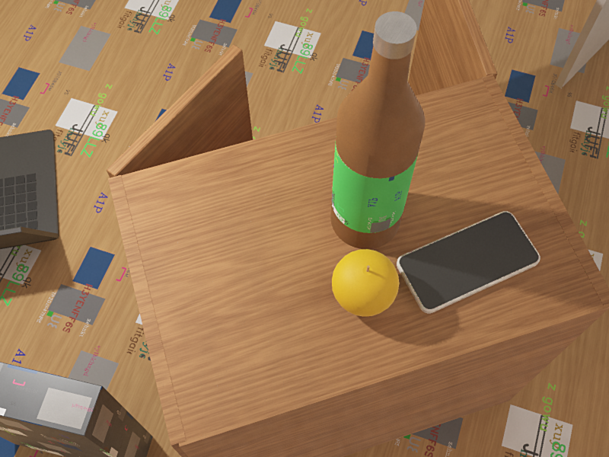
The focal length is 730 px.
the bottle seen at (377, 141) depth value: 60.5 centimetres
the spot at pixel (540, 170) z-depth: 82.4 centimetres
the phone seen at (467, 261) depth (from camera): 76.6 centimetres
